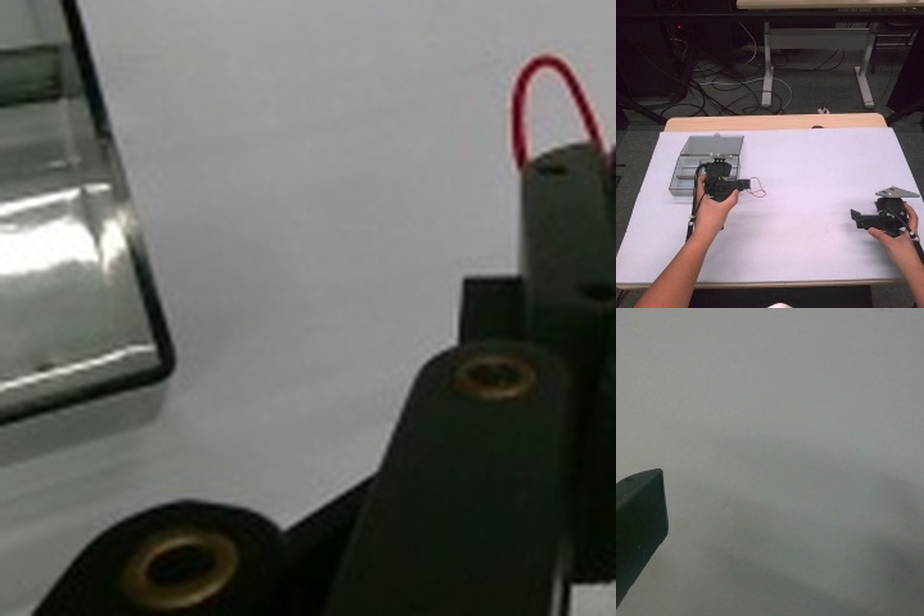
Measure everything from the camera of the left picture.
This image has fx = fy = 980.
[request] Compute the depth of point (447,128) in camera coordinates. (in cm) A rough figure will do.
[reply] Approximately 20 cm
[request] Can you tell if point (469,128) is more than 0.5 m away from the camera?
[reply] No
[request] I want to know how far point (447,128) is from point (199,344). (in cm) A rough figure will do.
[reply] Approximately 7 cm
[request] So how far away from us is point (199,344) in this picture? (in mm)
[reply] Approximately 183 mm
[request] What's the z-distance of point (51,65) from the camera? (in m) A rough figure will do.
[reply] Approximately 0.17 m
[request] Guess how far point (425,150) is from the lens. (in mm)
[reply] Approximately 201 mm
